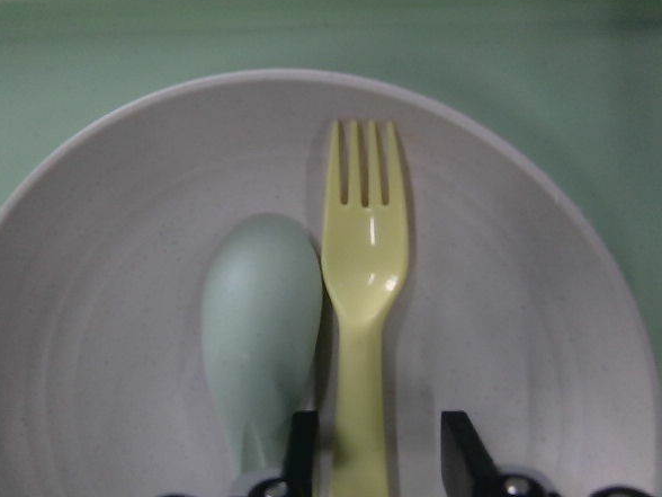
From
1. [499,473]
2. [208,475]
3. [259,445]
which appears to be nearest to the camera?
[499,473]

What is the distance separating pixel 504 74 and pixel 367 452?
11.8 centimetres

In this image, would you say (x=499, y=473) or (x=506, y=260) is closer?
(x=499, y=473)

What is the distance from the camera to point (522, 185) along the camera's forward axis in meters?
0.14

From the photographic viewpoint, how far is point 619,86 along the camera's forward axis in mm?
150

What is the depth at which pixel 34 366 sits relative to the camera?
0.525ft

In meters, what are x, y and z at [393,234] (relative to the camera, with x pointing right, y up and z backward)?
(0.018, 0.004, -0.149)

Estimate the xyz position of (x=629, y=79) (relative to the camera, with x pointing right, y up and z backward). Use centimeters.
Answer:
(8.6, 4.9, -15.0)

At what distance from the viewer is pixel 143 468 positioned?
0.17 m

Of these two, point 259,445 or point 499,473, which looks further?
point 259,445

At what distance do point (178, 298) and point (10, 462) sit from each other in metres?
0.07

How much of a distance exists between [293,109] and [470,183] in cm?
5.2

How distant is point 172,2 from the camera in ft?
0.53

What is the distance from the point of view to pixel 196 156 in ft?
0.49

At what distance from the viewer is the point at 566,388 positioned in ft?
0.48

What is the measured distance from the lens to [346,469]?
0.499 ft

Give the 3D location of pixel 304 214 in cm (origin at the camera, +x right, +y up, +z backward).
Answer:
(-0.8, 1.0, -15.6)

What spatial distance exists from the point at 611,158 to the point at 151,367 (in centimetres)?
15.3

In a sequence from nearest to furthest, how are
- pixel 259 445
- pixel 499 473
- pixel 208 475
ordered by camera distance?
pixel 499 473, pixel 259 445, pixel 208 475

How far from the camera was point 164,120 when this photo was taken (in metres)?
0.14

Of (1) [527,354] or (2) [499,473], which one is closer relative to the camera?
(2) [499,473]
